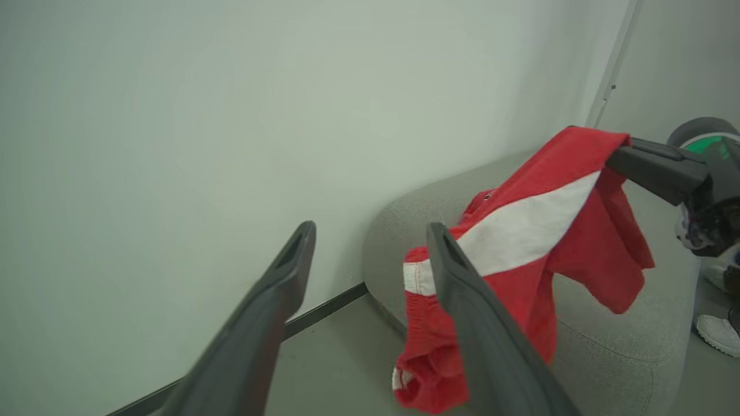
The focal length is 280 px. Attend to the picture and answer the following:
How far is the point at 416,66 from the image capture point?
57.3 centimetres

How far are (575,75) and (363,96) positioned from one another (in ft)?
3.488

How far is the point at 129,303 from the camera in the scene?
41.6 cm

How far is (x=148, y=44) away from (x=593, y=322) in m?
0.662

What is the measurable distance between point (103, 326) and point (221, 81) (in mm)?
408

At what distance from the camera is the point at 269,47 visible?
39.4 centimetres

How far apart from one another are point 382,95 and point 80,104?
451 mm

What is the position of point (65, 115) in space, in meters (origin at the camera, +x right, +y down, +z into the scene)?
(-0.342, -0.116, 0.290)

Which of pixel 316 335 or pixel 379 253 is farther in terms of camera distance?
pixel 316 335

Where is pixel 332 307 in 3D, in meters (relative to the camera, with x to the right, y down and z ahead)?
(-0.104, 0.231, 0.740)

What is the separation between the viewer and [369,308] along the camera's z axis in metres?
0.771

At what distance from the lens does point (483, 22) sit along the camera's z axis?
25.09 inches

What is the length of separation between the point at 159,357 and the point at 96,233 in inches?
10.52

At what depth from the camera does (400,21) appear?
0.507 metres

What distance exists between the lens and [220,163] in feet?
1.378

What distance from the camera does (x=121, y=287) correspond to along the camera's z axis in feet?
1.314

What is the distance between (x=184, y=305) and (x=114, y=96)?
0.339m

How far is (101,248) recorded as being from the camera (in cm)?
36.4

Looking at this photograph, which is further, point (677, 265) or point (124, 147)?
point (677, 265)

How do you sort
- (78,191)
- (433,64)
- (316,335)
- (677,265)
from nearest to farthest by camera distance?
1. (78,191)
2. (677,265)
3. (433,64)
4. (316,335)

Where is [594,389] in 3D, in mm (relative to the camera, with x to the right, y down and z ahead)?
(289, 221, 348)

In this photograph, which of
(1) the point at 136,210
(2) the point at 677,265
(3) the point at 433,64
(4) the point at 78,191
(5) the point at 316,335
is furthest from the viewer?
(5) the point at 316,335
